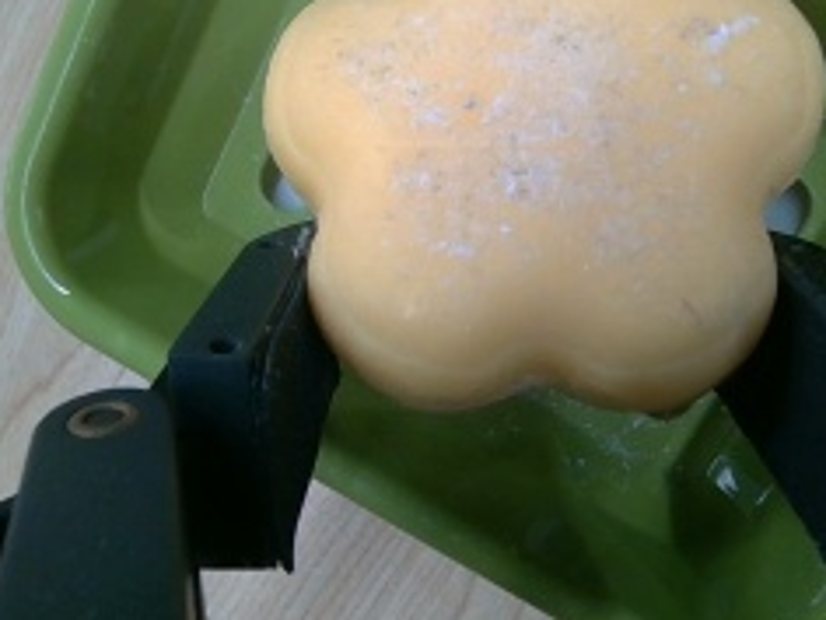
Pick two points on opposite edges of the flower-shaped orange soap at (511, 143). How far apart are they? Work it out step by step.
Physical span ≈ 5.3 cm
Opposite edges: (266, 140), (809, 148)
Span in the image = √((809 - 266)² + (148 - 140)²) = 543 px
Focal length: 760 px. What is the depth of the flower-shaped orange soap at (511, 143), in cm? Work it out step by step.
Distance = focal length · physical span / span in the image = 760 · 5.3 / 543 = 7.4 cm
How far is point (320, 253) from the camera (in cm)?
7.7
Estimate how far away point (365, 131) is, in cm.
7.2
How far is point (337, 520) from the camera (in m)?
0.143
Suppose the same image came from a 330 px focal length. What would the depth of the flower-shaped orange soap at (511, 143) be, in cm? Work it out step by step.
Distance = focal length · physical span / span in the image = 330 · 5.3 / 543 = 3.2 cm
